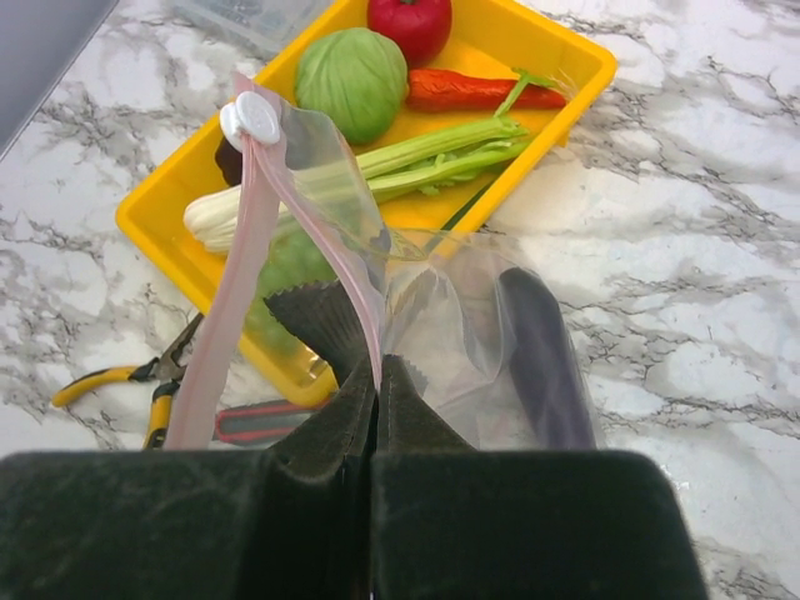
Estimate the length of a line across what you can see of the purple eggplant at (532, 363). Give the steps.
Physical size ≈ 4.9 cm
Endpoints: (509, 370), (574, 352)
Apparent size = √((574 − 509)² + (370 − 352)²) = 67 px
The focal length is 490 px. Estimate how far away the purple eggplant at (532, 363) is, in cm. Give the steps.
Distance = focal length × physical size / apparent size = 490 × 4.9 / 67 = 35.8 cm
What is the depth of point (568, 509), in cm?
3.1
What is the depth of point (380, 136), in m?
0.461
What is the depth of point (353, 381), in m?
0.120
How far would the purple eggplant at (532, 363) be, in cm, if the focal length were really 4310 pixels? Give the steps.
Distance = focal length × physical size / apparent size = 4310 × 4.9 / 67 = 315.2 cm
